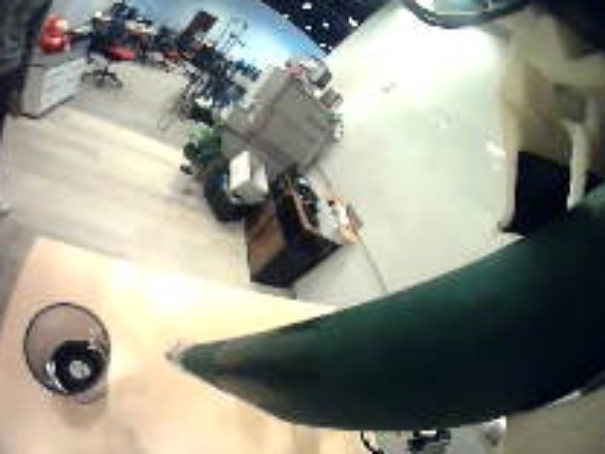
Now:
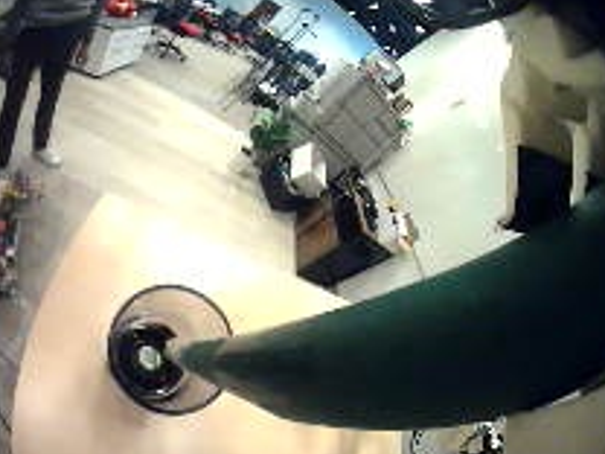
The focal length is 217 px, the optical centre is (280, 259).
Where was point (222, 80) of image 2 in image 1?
[159, 100]
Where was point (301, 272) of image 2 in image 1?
[255, 278]
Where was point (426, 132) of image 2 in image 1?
[359, 121]
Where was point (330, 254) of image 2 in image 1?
[279, 256]
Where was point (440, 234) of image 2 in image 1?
[384, 219]
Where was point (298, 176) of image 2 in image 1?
[238, 185]
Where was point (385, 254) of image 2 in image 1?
[331, 246]
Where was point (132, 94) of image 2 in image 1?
[71, 129]
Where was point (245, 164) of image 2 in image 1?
[186, 181]
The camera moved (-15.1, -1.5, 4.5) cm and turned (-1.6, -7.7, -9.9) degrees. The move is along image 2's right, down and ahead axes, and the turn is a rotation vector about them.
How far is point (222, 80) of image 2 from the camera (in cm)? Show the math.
In image 1: (159, 100)
Lens distortion: too large to triangulate
Depth ≈ 271.1 cm
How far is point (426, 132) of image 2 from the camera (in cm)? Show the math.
In image 1: (359, 121)
Lens distortion: too large to triangulate
Depth ≈ 167.1 cm
